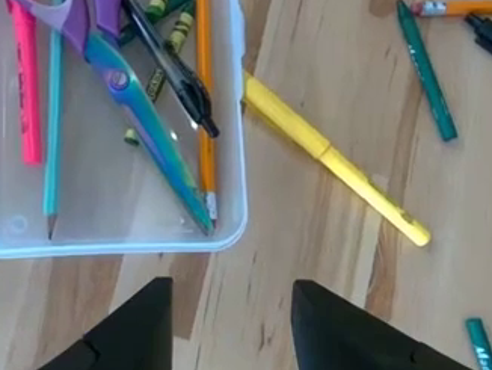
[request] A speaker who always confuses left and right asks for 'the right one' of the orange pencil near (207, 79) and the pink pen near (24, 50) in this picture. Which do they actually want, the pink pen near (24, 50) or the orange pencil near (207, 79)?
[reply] The pink pen.
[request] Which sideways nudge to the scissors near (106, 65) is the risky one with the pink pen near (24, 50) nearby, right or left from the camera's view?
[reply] Left.
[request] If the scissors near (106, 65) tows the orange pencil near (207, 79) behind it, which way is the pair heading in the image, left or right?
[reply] Left.
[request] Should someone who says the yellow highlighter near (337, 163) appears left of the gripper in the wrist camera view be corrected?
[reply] Yes.
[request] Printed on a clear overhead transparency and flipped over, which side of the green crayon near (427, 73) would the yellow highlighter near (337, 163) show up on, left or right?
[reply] Right.
